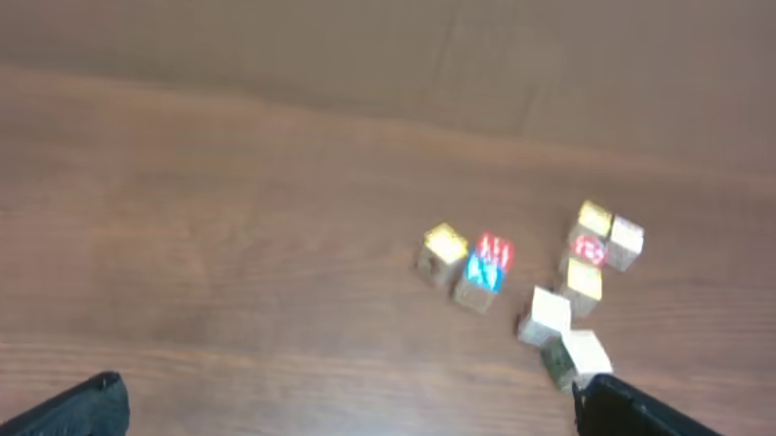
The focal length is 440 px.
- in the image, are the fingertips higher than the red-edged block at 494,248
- no
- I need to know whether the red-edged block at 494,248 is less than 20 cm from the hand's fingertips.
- no
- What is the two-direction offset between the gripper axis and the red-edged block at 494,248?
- 0.132 m to the right, then 0.105 m down
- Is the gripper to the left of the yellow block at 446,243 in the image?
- yes
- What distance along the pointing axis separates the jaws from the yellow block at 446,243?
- 0.277 m
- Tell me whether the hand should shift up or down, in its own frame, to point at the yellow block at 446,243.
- down
